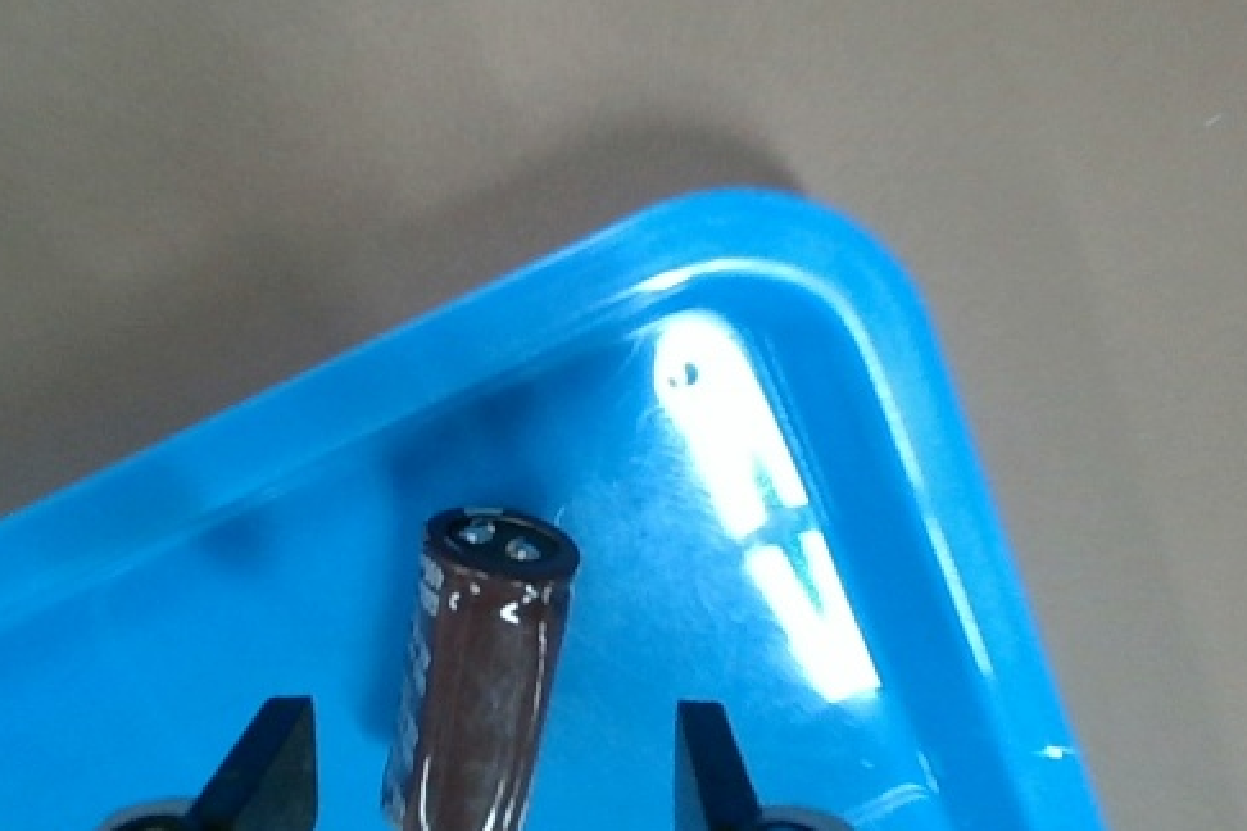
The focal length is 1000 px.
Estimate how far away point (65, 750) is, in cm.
20.5
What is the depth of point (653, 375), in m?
0.191
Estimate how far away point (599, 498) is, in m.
0.198
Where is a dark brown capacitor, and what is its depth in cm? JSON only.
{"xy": [499, 568], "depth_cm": 17.0}
